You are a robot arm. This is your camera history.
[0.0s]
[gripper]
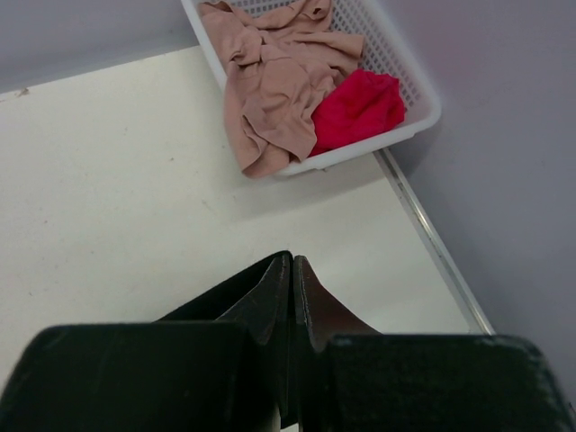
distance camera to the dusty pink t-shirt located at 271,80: 18.5 inches
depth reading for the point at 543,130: 14.3 inches
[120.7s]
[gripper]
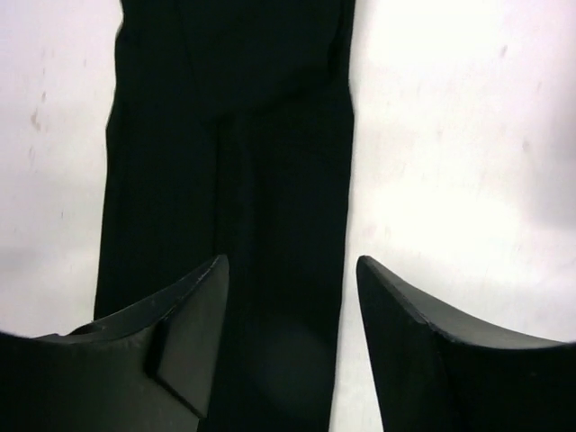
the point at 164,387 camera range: 3.2 inches
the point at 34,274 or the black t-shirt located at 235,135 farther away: The point at 34,274
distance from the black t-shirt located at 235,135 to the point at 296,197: 3.4 inches
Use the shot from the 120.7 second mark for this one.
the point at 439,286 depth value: 11.4 inches
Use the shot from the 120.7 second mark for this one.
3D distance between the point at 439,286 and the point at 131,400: 10.6 inches
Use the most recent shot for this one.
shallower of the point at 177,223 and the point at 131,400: The point at 131,400
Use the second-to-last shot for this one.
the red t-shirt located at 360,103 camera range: 17.8 inches
